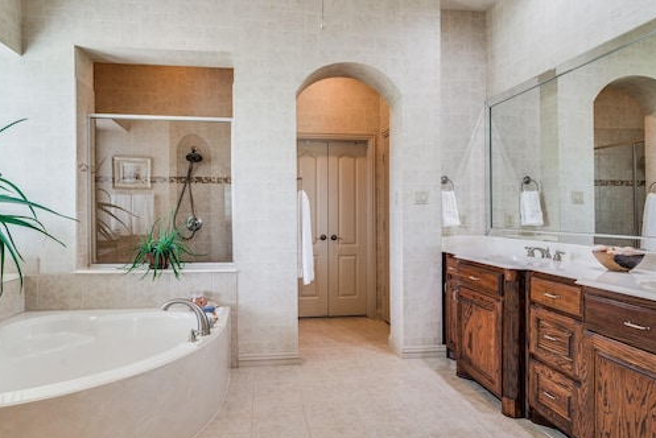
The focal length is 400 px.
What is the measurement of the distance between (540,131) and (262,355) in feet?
8.56

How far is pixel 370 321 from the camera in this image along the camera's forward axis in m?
4.43

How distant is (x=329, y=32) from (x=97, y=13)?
172cm

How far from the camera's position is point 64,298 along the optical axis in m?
2.75

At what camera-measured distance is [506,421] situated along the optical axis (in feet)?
7.47

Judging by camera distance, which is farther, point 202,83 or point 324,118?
point 324,118

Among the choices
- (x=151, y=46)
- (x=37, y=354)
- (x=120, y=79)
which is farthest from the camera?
(x=120, y=79)

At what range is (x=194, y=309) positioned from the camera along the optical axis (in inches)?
87.0

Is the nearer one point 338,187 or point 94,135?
point 94,135

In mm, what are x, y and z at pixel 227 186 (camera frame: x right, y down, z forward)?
(-853, -272, 3299)

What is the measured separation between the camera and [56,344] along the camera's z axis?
2.43 meters

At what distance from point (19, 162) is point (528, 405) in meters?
3.62

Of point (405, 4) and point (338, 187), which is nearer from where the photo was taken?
point (405, 4)

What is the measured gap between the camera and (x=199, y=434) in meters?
2.05

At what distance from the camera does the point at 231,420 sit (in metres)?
2.20

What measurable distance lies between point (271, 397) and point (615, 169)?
2410 millimetres

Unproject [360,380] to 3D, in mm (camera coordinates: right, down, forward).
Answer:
(222, 1127, 2791)

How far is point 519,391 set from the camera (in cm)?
231

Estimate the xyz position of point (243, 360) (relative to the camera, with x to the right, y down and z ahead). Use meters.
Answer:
(-0.65, 1.08, 2.97)

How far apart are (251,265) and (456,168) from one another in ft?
6.33

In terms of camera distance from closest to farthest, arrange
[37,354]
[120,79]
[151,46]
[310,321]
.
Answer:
[37,354] < [151,46] < [120,79] < [310,321]

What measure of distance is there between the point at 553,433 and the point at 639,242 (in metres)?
1.11

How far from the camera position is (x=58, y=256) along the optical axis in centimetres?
277
